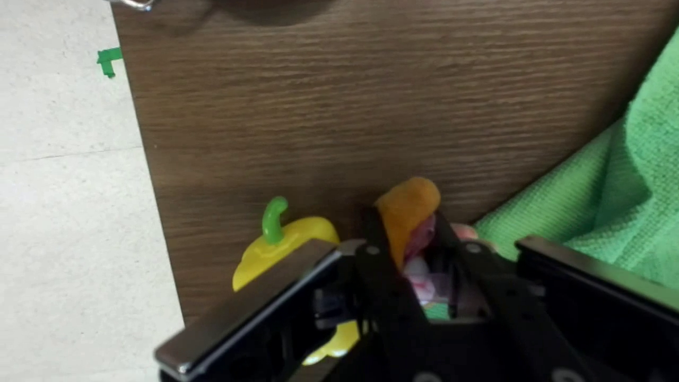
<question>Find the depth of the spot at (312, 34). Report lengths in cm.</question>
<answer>17.2</answer>
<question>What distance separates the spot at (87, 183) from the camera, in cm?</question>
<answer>98.3</answer>
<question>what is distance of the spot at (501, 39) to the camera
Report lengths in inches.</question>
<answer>6.7</answer>
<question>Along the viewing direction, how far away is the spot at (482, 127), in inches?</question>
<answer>7.2</answer>
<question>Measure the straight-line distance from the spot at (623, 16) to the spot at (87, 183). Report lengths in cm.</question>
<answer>111.5</answer>
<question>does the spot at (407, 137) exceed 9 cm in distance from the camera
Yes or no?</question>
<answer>Yes.</answer>
